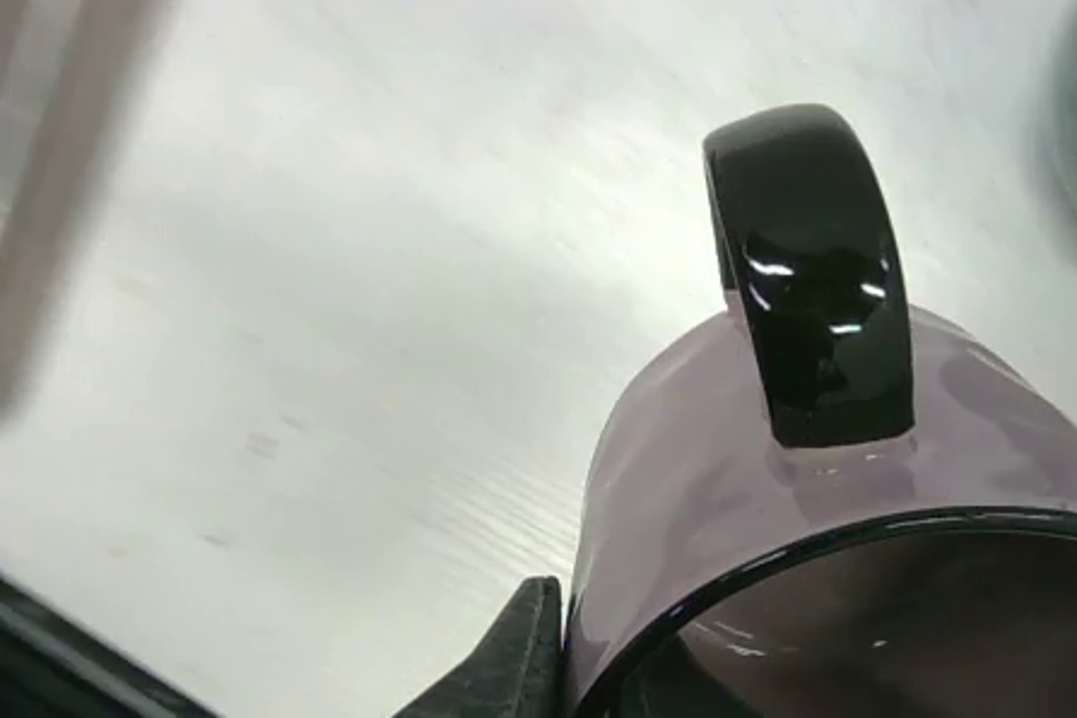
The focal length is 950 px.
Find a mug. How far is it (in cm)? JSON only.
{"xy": [842, 521], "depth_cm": 9.2}
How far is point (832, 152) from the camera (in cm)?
9.6
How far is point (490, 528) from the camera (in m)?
0.34
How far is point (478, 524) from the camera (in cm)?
34.0
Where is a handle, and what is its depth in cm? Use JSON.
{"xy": [798, 210], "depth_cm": 9.5}
